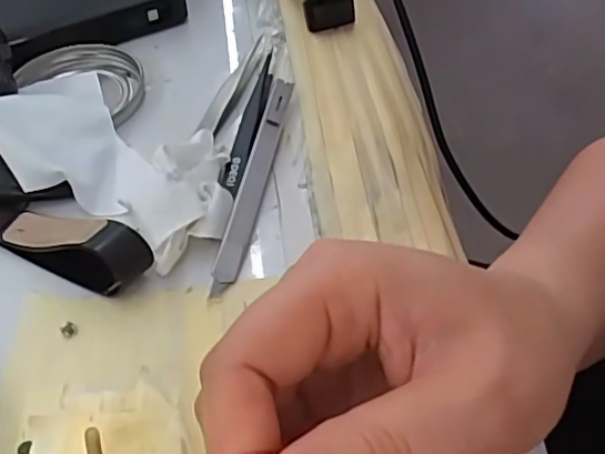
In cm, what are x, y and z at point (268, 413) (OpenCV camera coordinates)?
(-0.8, 4.2, 14.8)

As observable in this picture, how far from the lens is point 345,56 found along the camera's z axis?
0.37 meters

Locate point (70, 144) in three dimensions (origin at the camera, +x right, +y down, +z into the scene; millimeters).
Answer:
(-117, -41, 315)

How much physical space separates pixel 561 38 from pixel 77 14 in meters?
1.80

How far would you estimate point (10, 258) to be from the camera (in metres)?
0.28

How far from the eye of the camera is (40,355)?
0.25 meters

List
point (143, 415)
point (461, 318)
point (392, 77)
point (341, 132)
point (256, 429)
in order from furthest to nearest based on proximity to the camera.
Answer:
point (392, 77) → point (341, 132) → point (143, 415) → point (461, 318) → point (256, 429)

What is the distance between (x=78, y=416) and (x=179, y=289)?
80 mm

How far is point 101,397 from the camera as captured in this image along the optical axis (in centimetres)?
20.7

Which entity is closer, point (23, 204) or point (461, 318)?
point (461, 318)

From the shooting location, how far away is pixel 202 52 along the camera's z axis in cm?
40.3

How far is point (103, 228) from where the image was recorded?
26.3 cm

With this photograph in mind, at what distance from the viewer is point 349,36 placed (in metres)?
0.39

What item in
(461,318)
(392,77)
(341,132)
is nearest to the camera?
(461,318)

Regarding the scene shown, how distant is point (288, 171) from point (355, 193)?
0.122 feet

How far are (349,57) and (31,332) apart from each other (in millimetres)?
229

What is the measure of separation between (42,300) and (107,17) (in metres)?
0.19

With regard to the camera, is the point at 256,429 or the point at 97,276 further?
the point at 97,276

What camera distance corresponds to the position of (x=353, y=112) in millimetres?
335

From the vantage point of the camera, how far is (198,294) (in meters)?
0.27

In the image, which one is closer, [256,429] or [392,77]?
[256,429]

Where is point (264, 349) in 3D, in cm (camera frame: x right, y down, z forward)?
(-0.9, 2.8, 15.2)

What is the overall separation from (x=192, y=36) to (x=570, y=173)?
0.24 meters
